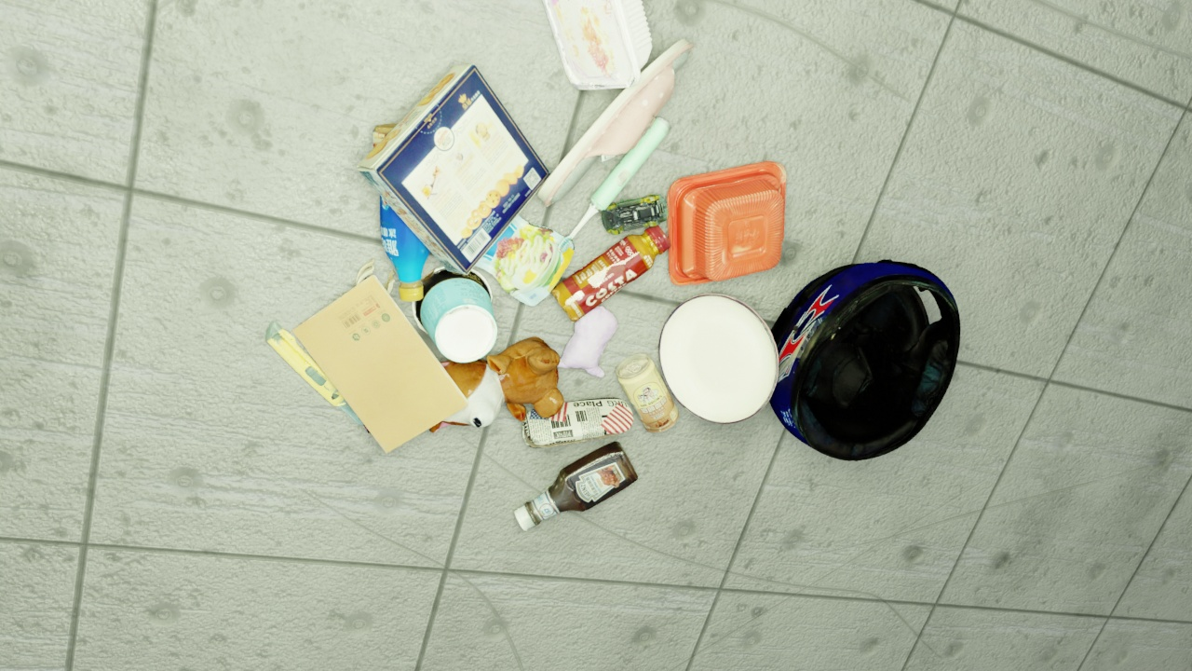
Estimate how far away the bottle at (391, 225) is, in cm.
106.5
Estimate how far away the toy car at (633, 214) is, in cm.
117.3
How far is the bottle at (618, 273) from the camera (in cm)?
118.8
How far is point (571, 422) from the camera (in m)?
1.215
